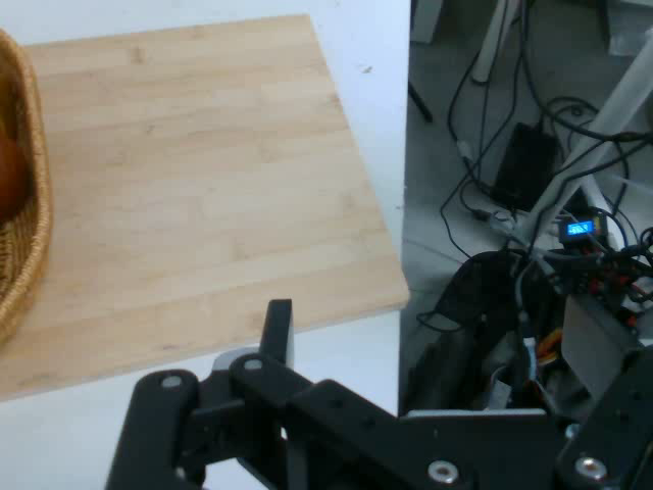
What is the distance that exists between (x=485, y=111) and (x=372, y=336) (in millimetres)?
1082

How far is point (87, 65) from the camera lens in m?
0.627

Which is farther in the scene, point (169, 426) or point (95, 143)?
point (95, 143)

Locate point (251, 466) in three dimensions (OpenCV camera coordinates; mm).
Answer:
(-17, 49, 138)

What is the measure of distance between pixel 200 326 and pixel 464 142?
106.6 centimetres

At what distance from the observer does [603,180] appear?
55.86 inches

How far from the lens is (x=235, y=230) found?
1.800 feet

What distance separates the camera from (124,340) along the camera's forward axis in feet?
1.602

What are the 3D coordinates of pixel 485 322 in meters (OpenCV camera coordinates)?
(0.263, 0.130, 1.031)

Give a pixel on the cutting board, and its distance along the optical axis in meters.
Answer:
[204, 184], 0.569 meters

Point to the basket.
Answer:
[26,245]

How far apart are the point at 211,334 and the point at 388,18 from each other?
44.2 cm

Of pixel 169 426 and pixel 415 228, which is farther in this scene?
pixel 415 228

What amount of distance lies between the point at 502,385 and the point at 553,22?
115.7 cm

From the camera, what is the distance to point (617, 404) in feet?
0.365

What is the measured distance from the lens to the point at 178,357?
0.487 m

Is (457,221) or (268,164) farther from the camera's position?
(457,221)

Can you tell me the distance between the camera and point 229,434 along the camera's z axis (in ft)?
0.431

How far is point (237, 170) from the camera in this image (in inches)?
22.86
